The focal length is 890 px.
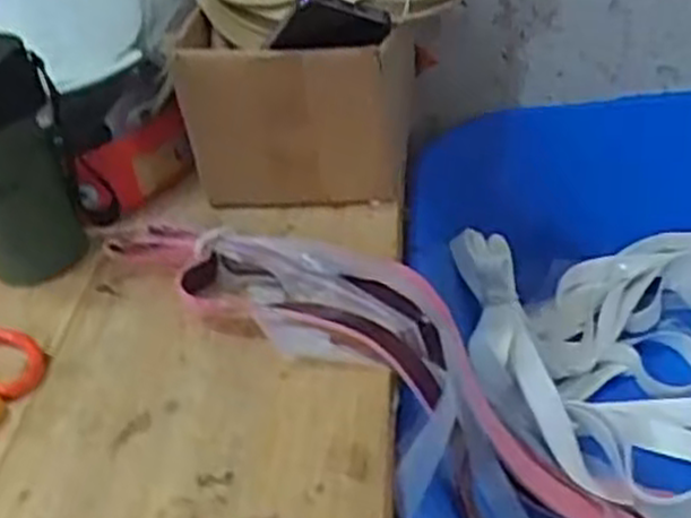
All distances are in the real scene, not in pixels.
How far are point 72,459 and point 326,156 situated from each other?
0.295 m

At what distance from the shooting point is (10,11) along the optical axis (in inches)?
28.31

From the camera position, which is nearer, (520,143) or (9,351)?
(9,351)

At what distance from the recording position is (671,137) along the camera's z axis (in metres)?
0.922

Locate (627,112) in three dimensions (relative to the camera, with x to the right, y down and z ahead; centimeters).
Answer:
(29.4, -15.3, 90.5)

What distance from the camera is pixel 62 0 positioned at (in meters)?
0.733

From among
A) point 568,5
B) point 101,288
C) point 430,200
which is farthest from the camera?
point 430,200

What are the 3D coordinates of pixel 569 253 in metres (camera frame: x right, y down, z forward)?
(0.271, -0.006, 1.060)

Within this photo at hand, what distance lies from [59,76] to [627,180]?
0.599m

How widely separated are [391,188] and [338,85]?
0.104 m

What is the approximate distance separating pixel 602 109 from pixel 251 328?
1.565 ft

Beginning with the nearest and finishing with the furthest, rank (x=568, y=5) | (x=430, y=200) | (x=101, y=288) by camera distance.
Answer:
(x=101, y=288) → (x=568, y=5) → (x=430, y=200)

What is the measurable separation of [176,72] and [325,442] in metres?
0.317

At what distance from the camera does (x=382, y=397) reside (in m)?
0.572

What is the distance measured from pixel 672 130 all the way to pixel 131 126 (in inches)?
21.61

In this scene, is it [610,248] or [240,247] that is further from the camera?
[610,248]

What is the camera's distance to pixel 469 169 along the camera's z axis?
990mm

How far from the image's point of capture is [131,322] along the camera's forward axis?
26.37 inches

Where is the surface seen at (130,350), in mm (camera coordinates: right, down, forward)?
(-152, 64, 648)

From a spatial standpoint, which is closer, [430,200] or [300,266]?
[300,266]

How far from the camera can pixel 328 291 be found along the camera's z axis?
2.052 feet

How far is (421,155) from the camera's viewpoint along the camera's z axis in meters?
0.968

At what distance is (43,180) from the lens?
0.676 meters
